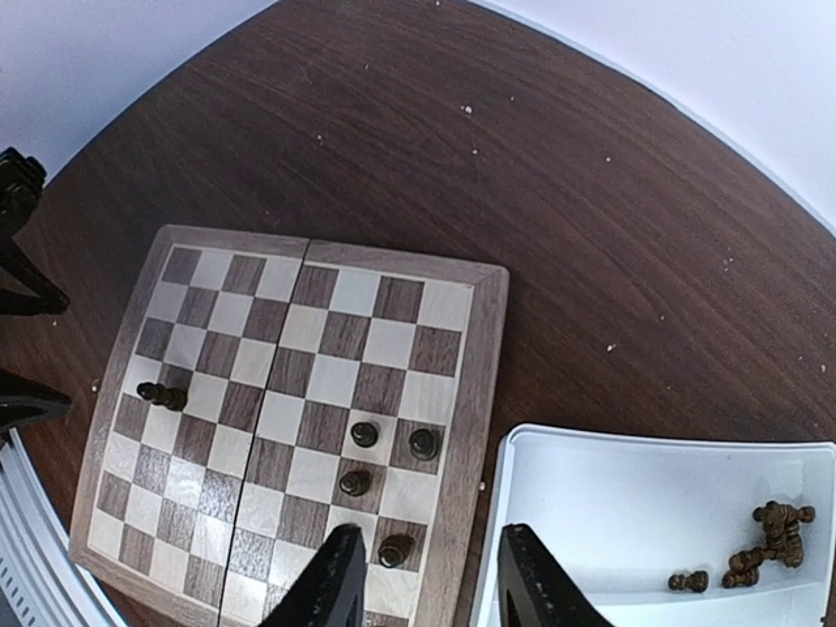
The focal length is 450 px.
Give me the in-plane correction for aiming the gripper at the dozen dark chessmen @ (779, 519). (Unit: inches)
Answer:
In its own frame, the gripper should go toward the dozen dark chessmen @ (779, 519) by 9.9 in to the right and 5.7 in down.
Figure out whether the board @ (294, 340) lies left or right of the hand.
Answer:
To line up with the board, the gripper must shift left.
From where this photo was taken, how far away is the white two-compartment plastic tray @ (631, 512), in inches?
Answer:
The depth at the white two-compartment plastic tray is 10.0 in.
how far is the hand from the pawn @ (173, 399) at the finger tips
(Unit: inches)
Answer:
Distance from the claw tips to the pawn @ (173, 399) is estimated at 9.4 in.
What is the lateral distance, with direction, from the gripper tips to the white two-compartment plastic tray, in inches?
Answer:
Taken left-right from the claw, the white two-compartment plastic tray is located 5.3 in to the right.
